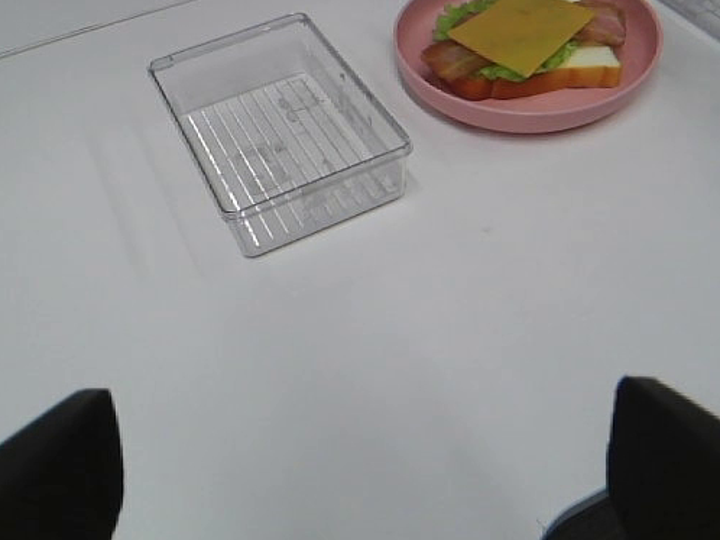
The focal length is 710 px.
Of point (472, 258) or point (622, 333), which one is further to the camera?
point (472, 258)

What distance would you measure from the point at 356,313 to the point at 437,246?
74 mm

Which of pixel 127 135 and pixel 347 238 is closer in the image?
pixel 347 238

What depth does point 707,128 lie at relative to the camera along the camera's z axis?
0.52 metres

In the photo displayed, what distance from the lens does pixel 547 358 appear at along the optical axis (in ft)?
1.35

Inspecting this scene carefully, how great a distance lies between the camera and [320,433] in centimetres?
39.1

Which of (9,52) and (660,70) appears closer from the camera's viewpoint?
(660,70)

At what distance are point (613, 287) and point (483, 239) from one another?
8.6 centimetres

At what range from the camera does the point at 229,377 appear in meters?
0.42

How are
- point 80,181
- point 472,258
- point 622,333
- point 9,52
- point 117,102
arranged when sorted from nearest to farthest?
point 622,333 → point 472,258 → point 80,181 → point 117,102 → point 9,52

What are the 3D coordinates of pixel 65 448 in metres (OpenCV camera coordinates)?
(-0.041, 0.025, 0.100)

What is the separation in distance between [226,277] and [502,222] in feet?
0.61

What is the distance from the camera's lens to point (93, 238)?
49.7 cm

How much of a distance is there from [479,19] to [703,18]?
0.20m

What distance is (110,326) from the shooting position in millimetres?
447

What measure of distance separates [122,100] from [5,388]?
27.1 centimetres

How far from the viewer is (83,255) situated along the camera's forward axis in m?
0.49

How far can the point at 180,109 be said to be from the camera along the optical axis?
57.4cm

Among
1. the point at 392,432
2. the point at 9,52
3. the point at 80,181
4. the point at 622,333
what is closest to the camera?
the point at 392,432

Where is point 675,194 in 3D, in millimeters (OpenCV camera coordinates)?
(213, -51, 483)

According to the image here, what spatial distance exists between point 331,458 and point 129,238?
22.0 centimetres

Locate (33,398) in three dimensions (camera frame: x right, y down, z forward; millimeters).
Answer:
(-188, 74, 418)

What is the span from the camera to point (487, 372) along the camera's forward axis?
0.41 metres
